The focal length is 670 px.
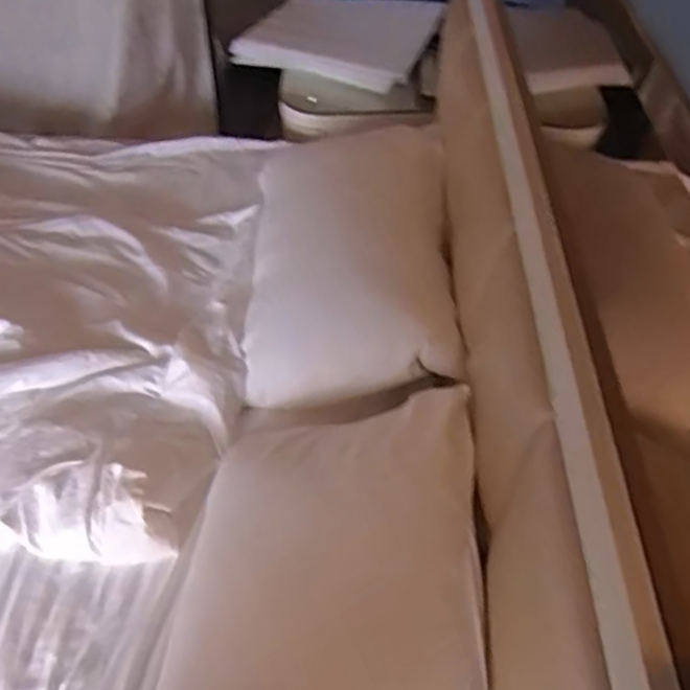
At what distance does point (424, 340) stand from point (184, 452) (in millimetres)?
411

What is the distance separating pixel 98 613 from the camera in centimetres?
91.1

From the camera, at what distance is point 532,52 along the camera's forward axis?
5.397 feet

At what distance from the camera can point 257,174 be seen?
145.3 centimetres

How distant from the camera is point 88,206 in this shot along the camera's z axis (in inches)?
58.70

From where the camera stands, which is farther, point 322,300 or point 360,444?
point 322,300

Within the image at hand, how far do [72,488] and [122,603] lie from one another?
17.8 centimetres

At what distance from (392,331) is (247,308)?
255 mm

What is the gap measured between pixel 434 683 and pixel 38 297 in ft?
3.025

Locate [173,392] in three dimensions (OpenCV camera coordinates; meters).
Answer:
(-0.281, 0.078, 1.104)

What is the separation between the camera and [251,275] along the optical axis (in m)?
1.208

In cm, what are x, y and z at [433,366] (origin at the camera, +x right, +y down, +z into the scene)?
(13.8, 3.3, 105.3)

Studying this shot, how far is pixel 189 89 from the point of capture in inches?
73.90

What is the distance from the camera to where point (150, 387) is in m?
1.110

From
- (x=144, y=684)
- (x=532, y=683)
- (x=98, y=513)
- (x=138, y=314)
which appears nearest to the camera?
(x=532, y=683)

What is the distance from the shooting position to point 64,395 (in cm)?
108.6

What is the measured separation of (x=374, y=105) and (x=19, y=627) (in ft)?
4.543

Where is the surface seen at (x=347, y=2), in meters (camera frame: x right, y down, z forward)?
(0.007, -0.885, 1.744)

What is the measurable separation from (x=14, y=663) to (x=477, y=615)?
0.596 metres

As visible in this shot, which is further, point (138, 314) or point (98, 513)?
point (138, 314)

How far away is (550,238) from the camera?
29.98 inches

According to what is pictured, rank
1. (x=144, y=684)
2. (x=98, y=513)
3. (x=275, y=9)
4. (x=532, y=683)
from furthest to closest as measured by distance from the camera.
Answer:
(x=275, y=9), (x=98, y=513), (x=144, y=684), (x=532, y=683)

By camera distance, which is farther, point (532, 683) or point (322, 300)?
point (322, 300)
